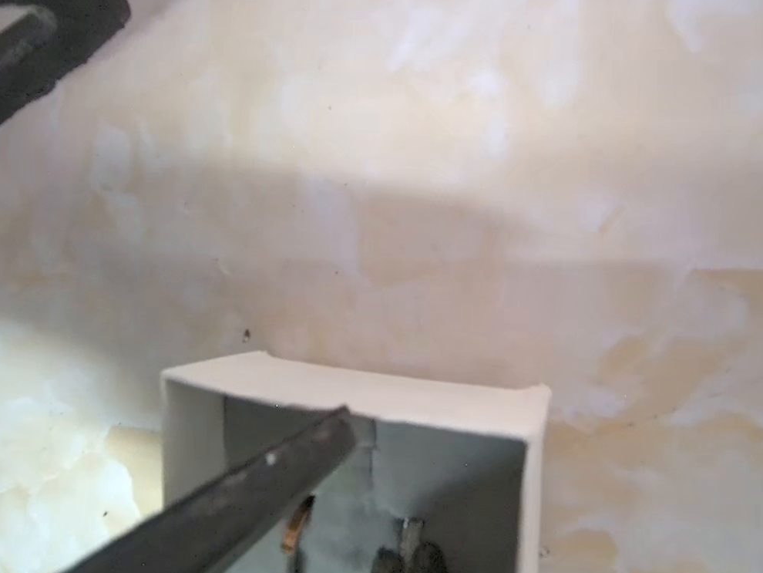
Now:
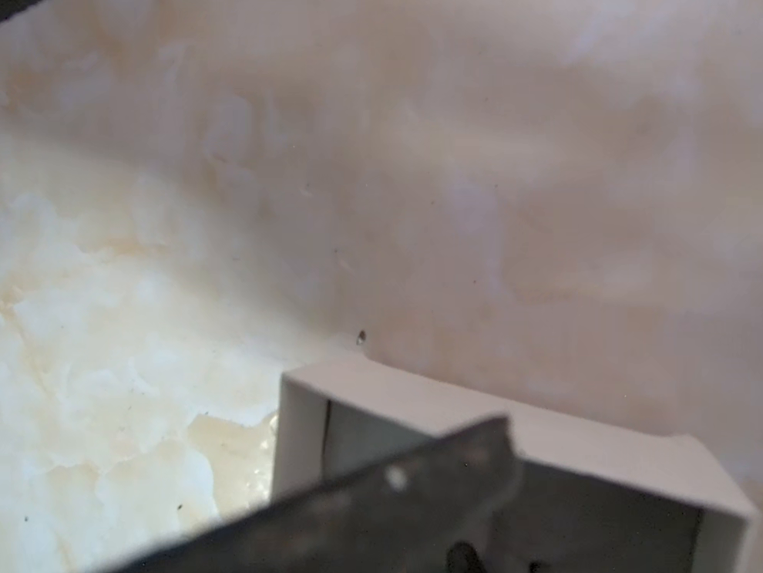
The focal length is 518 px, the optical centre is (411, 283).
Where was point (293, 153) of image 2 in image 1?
[169, 175]
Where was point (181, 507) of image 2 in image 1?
[106, 514]
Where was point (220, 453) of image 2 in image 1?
[135, 459]
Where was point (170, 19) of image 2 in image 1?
hidden
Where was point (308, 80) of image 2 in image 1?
[175, 107]
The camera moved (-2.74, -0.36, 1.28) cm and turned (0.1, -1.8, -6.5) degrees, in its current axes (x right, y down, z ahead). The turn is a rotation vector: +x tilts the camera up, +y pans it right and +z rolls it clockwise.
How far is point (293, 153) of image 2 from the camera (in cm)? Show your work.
Match in image 1: (169, 175)
Lens distortion: small, but non-square pixels can throw off triangulation
Estimated depth ≈ 12.6 cm
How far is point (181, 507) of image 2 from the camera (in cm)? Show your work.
Match in image 1: (106, 514)
Lens distortion: small, but non-square pixels can throw off triangulation
Estimated depth ≈ 13.6 cm
